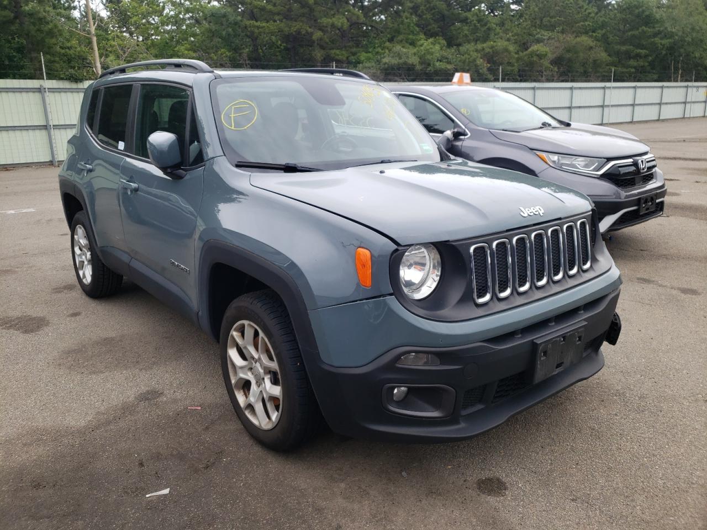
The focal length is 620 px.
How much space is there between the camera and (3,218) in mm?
9172

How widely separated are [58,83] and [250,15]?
33.0 metres

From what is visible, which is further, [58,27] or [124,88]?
[58,27]

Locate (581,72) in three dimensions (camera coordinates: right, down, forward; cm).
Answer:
(2063, -1739, 5644)

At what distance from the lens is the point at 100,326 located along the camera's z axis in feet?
15.5

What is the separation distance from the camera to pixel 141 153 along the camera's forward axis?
4035mm

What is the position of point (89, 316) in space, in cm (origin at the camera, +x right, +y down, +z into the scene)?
(-209, 40, 495)

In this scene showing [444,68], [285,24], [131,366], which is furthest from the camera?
[285,24]

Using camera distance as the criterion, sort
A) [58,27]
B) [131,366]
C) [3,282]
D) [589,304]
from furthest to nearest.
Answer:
[58,27] → [3,282] → [131,366] → [589,304]

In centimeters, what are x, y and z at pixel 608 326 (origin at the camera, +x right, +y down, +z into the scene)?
(125, 30, 305)

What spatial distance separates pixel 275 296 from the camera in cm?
286

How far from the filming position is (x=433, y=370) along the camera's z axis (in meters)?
2.38

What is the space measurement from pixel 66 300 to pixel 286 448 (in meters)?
3.30

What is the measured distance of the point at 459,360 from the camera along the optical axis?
239cm

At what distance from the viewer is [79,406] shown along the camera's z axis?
352 centimetres

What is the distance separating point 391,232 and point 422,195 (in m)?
0.46

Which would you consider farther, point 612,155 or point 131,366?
point 612,155

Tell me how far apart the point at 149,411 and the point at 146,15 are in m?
53.2

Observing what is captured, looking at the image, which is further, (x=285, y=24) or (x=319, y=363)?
(x=285, y=24)

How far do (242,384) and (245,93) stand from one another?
65.4 inches

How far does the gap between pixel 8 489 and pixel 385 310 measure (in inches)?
74.4

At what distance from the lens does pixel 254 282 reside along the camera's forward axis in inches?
125

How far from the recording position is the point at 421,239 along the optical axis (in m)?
2.46
